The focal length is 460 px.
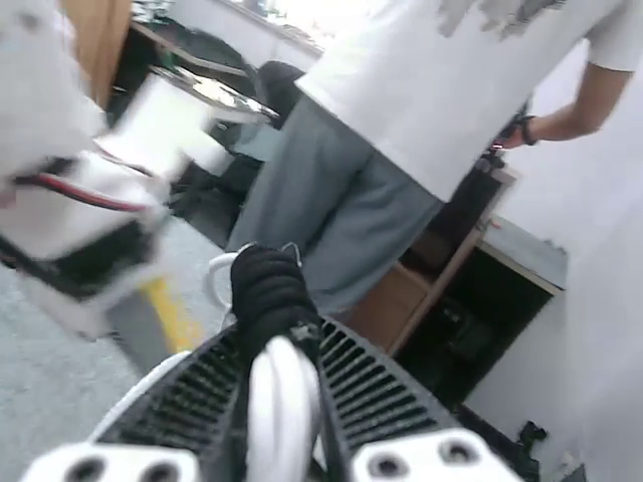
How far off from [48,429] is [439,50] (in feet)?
2.260

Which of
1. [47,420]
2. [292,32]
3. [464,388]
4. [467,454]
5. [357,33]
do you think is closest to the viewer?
[467,454]

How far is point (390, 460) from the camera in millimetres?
76

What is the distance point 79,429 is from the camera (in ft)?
1.099

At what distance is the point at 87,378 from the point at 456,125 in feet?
2.098

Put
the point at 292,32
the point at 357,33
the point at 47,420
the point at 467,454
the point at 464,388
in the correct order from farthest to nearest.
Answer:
the point at 292,32 → the point at 464,388 → the point at 357,33 → the point at 47,420 → the point at 467,454

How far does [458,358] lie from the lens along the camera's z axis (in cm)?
142.2

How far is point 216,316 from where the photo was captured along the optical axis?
1.686 feet

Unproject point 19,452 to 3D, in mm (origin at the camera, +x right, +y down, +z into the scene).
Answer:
(-197, 143, 301)

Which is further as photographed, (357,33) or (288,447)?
(357,33)

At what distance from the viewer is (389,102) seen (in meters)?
0.746

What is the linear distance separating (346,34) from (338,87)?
0.091 meters

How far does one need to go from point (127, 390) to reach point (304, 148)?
1.731 feet

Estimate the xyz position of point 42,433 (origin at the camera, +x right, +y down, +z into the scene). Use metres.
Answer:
(-0.191, 0.138, 0.320)

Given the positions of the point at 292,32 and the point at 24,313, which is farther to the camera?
the point at 292,32

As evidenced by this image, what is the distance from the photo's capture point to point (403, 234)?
852mm

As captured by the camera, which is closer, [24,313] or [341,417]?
[341,417]

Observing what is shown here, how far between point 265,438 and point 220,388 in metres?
0.014

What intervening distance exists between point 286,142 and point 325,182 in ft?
0.337

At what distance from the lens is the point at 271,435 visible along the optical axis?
0.312 ft

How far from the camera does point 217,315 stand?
0.515 metres

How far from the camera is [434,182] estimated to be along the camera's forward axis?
2.618 ft

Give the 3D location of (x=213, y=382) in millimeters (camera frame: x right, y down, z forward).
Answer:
(-22, 31, 99)
